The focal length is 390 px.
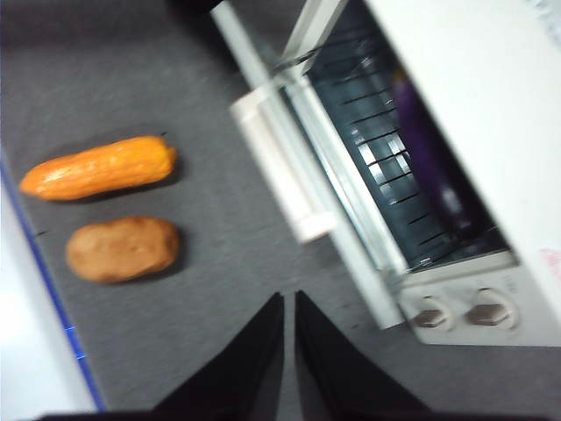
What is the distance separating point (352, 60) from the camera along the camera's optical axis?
0.490m

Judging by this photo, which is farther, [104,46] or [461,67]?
[104,46]

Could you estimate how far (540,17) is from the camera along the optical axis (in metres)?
0.374

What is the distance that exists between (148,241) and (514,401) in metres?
0.467

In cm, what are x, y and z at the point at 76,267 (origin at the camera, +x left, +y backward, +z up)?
(18.0, -34.0, -4.9)

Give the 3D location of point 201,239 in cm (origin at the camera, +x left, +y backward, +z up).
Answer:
(9.2, -42.0, -3.2)

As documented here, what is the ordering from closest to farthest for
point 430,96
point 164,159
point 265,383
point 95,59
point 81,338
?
point 265,383
point 430,96
point 81,338
point 164,159
point 95,59

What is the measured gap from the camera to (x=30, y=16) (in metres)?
0.433

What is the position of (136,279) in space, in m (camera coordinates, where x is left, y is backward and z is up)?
(0.147, -0.387, -0.068)

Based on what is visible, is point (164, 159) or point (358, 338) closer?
point (164, 159)

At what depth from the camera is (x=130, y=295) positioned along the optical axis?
0.381 m

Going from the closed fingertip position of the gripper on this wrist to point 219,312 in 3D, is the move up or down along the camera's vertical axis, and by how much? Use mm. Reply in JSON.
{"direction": "down", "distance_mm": 76}

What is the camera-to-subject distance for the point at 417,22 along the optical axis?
1.055ft

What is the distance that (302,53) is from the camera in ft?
1.461

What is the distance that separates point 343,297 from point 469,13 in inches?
12.06

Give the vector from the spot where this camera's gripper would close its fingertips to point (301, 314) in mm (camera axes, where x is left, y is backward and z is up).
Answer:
(-3, 20, 2)

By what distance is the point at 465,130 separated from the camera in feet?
0.987

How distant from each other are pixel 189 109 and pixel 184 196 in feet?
0.355

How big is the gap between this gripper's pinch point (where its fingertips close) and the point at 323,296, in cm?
33.1

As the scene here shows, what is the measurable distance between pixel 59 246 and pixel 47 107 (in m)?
0.149

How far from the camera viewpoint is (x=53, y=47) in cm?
43.2

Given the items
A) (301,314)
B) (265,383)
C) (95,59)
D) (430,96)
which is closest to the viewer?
(265,383)

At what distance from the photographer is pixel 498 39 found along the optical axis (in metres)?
0.345

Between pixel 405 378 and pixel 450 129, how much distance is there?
0.292 meters

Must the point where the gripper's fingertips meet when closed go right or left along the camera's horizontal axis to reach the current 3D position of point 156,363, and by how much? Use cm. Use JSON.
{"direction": "left", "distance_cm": 12.3}

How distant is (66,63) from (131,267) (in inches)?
9.79

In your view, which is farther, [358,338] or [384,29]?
[358,338]
